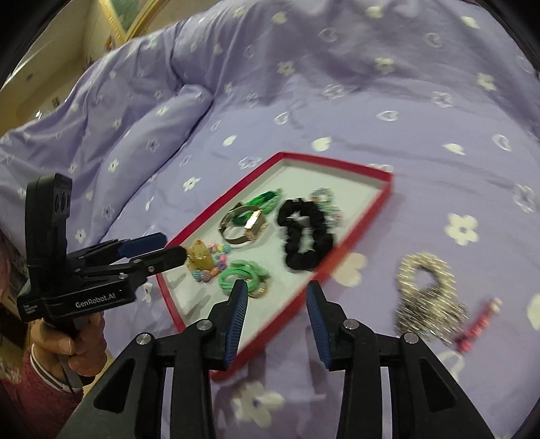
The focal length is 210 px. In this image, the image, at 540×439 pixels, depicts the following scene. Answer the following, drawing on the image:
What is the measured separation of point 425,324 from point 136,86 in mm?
1047

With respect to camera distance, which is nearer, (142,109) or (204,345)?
(204,345)

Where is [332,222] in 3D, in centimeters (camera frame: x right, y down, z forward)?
(6.5, -1.0, 22.7)

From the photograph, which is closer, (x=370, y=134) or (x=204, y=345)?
(x=204, y=345)

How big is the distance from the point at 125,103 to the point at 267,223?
787 mm

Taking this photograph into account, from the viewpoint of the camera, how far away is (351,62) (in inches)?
12.42

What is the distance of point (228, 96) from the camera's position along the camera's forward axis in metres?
0.556

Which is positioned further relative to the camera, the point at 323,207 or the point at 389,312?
the point at 323,207

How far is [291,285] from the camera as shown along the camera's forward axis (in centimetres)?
19.9

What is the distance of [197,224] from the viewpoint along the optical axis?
306 mm

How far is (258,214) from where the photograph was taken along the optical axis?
0.844ft

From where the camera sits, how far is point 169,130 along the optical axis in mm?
552

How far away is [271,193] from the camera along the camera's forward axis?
0.299 m

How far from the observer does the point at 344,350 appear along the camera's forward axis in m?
0.067

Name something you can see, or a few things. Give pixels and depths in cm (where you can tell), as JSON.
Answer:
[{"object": "gold ring", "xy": [259, 289]}, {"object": "red-rimmed tray", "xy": [338, 165], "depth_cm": 27.6}, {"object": "black scrunchie", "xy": [304, 236], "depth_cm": 22.7}, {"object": "mint hair tie", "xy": [241, 275]}, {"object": "pink clip", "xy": [478, 326]}]

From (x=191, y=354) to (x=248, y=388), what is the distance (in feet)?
0.363

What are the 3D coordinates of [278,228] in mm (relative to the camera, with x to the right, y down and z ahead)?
(6, -4, 262)

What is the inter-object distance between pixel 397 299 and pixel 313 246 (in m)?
0.096
